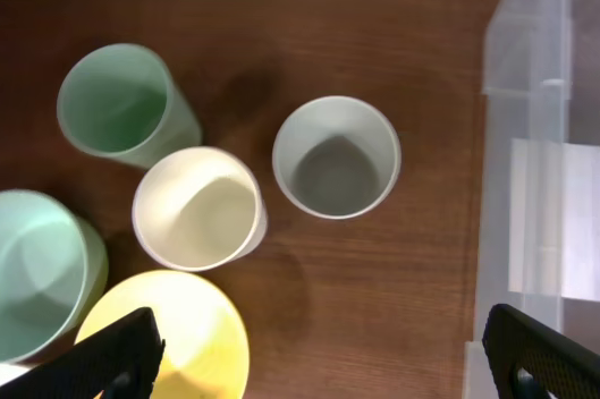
Which side of the image centre has room free of the yellow bowl at (205, 363), right or left?
=> Right.
To move the container at (583, 228) farther from the middle of the picture, which way would it have to go, right or left?
=> Right.
Numbering them 1 and 2 from the left in this photo, which gets number 1, the teal cup at (34, 252) or the white cup at (197, 213)?
=> The teal cup.
To tow the white cup at (197, 213) over to the teal cup at (34, 252), which way should the robot drag it, left or right?
=> Left.
Which side of the image centre is crowded by the yellow bowl at (205, 363), left or right?
=> Left.
